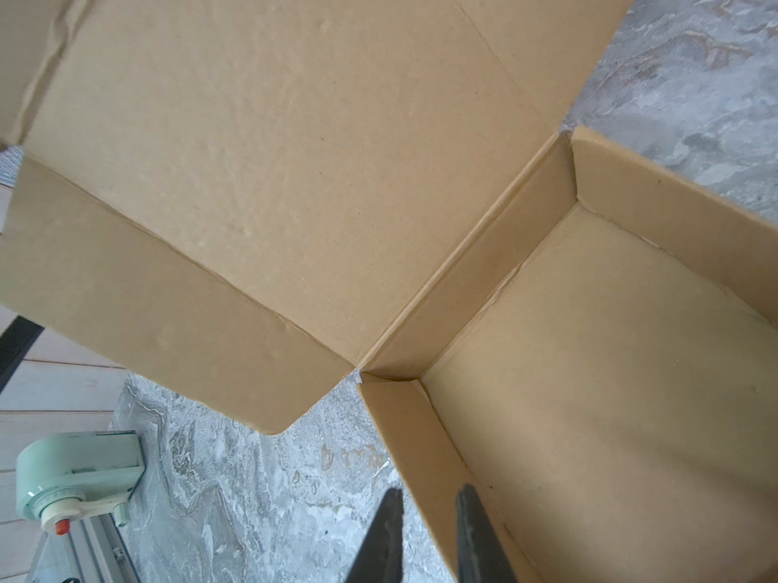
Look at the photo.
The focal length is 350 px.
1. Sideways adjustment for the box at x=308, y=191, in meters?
0.049 m left.
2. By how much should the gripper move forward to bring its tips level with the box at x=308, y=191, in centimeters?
7.5 cm.
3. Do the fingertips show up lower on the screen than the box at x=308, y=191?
Yes.
